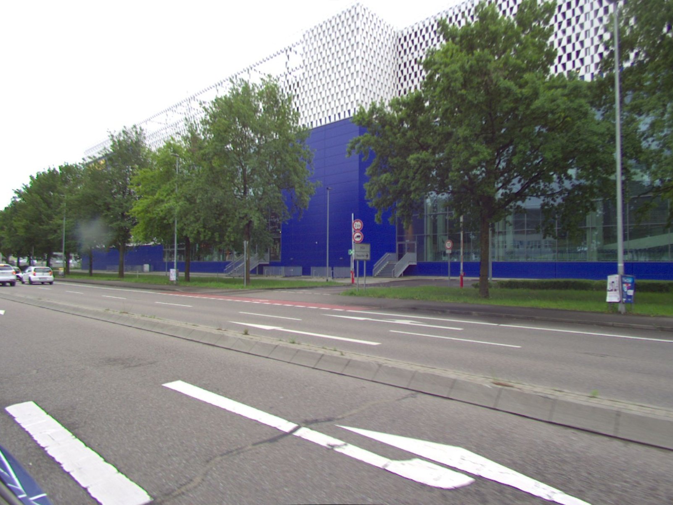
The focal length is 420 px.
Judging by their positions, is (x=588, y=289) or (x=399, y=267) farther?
(x=399, y=267)

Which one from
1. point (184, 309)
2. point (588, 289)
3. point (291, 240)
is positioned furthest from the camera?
point (291, 240)

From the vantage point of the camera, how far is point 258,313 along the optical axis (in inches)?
547

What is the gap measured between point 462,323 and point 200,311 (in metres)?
8.73

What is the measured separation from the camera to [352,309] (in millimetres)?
16130

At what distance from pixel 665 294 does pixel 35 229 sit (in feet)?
231

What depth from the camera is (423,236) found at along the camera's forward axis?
1848 inches

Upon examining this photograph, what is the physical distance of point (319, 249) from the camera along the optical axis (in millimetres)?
47712

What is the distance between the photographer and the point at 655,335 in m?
10.1

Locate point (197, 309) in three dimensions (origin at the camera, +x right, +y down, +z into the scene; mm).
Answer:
(-5023, 1996, 15193)

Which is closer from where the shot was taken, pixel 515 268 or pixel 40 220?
pixel 515 268

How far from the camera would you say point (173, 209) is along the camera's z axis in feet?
102

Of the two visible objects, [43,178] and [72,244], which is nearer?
[72,244]

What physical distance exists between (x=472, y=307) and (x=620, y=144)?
8.57 meters

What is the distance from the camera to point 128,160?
5007cm

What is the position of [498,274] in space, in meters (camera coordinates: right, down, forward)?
(15.90, 2.05, 41.23)

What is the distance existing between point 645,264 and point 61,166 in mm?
74154

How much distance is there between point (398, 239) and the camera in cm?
4986

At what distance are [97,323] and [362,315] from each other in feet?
24.9

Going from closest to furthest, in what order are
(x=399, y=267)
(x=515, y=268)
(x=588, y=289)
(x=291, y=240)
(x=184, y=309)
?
(x=184, y=309)
(x=588, y=289)
(x=515, y=268)
(x=399, y=267)
(x=291, y=240)

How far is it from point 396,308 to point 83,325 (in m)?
10.6

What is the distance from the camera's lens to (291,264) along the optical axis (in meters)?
50.8

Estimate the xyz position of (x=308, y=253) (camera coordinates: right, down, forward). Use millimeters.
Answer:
(-3170, 146, 48855)
